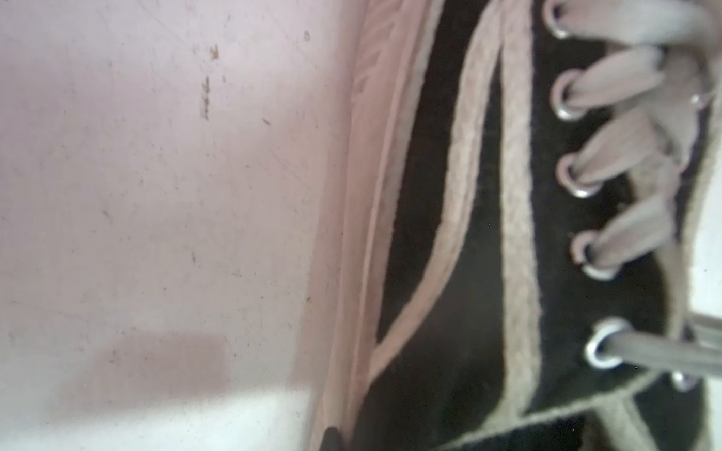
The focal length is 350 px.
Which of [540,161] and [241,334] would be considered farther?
[241,334]

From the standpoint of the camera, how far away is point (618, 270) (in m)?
0.068

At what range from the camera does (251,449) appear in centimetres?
11.8

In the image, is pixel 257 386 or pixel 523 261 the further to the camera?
pixel 257 386

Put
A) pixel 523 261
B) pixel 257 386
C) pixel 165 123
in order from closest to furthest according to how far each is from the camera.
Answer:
pixel 523 261, pixel 165 123, pixel 257 386

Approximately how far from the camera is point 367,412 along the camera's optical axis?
77 mm

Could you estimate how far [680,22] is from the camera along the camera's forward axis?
0.068 m

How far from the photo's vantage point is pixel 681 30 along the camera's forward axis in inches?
2.68

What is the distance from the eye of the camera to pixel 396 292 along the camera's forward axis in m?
0.078

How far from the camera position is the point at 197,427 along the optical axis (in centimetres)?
11.0

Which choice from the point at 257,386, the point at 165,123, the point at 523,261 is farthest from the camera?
the point at 257,386

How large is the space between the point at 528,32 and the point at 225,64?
0.073 meters

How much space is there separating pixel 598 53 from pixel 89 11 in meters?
0.112

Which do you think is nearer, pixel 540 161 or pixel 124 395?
pixel 540 161

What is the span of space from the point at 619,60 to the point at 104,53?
11.4 cm

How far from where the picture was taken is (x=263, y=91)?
0.099m

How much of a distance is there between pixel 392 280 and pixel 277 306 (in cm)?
5.0

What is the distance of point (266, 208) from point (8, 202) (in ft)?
0.212

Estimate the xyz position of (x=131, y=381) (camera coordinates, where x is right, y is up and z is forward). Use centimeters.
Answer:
(-7.2, -4.6, 10.1)

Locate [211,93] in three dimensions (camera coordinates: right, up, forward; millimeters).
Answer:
(-41, 33, 95)

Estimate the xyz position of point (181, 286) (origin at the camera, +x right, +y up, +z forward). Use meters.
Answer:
(-0.055, -0.017, 0.101)

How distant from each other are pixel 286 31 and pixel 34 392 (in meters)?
0.121

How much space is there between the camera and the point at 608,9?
69 mm
